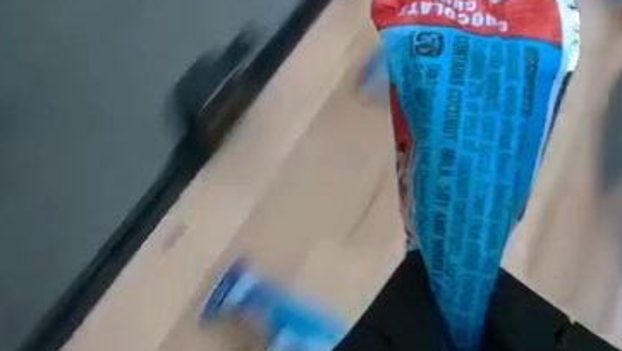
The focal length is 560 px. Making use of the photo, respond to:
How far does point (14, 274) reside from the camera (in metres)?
1.168

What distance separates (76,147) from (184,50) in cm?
35.1

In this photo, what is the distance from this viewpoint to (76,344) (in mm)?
329

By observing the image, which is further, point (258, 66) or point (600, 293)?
point (258, 66)

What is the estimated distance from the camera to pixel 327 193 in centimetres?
38.0

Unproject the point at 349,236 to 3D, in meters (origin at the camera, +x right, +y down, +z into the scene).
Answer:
(0.027, 0.040, 0.365)

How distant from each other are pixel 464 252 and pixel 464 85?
0.97 inches

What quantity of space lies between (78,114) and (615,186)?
122.9cm

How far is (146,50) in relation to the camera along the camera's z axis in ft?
4.744

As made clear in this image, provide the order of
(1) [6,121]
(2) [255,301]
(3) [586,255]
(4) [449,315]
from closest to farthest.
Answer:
1. (4) [449,315]
2. (2) [255,301]
3. (3) [586,255]
4. (1) [6,121]

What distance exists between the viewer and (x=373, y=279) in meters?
0.351

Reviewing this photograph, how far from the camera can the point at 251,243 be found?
36.0 cm

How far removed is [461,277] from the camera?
79 millimetres

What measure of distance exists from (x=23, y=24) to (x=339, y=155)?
52.92 inches

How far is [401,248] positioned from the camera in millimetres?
361

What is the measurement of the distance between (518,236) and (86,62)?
128.9 centimetres

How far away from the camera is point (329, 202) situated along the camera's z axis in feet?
1.234

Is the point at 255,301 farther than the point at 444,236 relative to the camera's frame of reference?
Yes

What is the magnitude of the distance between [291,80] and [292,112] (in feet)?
0.098

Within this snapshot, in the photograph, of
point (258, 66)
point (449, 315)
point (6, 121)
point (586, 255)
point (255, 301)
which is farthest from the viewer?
point (6, 121)

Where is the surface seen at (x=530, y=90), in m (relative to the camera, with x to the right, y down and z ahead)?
(0.033, -0.013, 0.079)

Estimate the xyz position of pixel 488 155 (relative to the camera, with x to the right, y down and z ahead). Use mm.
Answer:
(26, -3, 79)

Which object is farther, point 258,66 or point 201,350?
point 258,66
